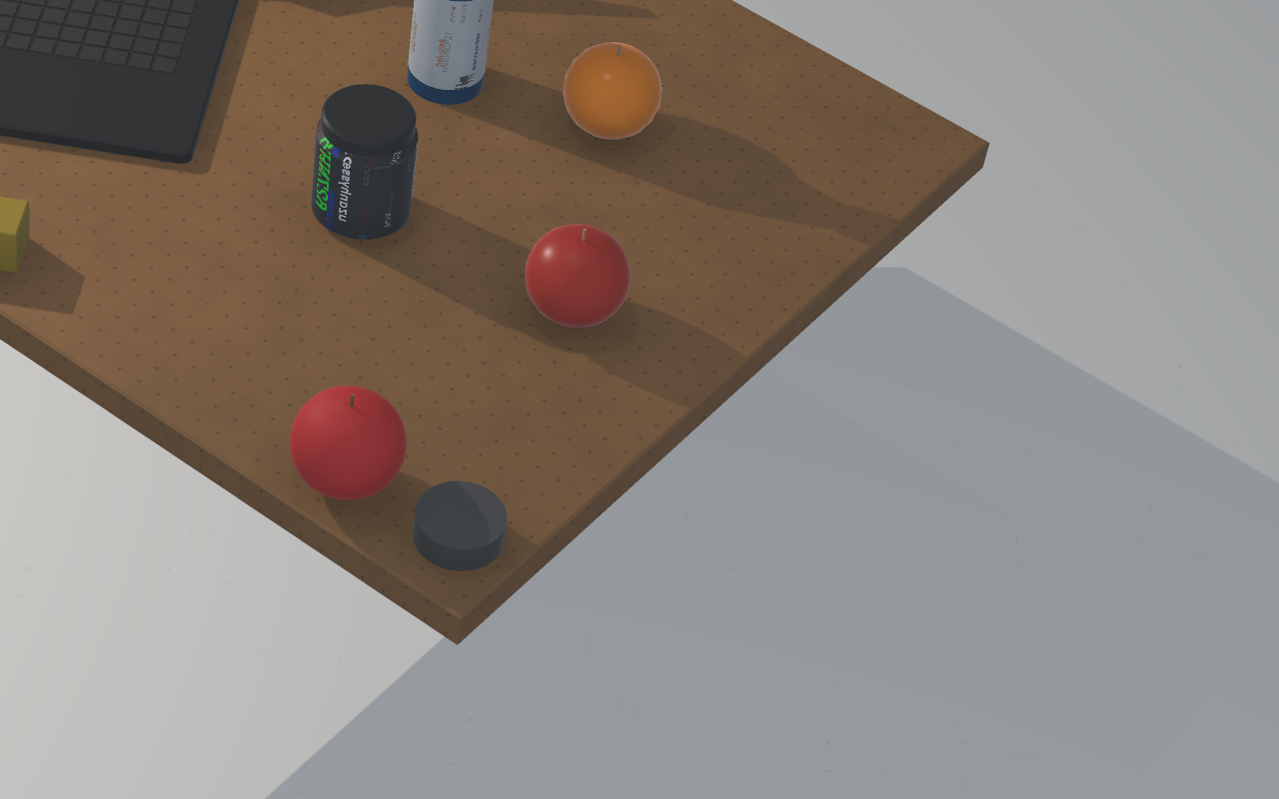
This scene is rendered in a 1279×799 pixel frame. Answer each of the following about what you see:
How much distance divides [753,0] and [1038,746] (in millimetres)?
1156

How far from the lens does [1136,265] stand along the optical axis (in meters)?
3.48

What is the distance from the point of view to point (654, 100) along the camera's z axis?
7.775 ft

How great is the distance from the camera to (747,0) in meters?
3.73

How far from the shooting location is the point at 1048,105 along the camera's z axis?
366.5 cm

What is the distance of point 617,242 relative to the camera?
2227 mm

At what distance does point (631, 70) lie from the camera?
235.5cm

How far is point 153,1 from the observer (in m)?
2.43

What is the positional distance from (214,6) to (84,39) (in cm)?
11.1

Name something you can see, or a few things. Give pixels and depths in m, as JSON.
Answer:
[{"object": "cylinder", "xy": [460, 525], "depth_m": 2.064}]

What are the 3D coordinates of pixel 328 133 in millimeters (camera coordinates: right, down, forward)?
(-226, -194, 2224)

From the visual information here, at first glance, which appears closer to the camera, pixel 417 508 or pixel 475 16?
pixel 417 508

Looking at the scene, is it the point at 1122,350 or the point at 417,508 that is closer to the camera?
the point at 417,508

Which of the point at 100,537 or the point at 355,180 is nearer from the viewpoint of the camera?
the point at 355,180

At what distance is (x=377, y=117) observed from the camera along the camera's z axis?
2.23 m

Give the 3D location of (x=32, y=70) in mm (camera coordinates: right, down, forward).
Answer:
(-467, -253, 2351)

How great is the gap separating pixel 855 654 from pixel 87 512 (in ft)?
2.53

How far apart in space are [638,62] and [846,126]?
0.633 ft
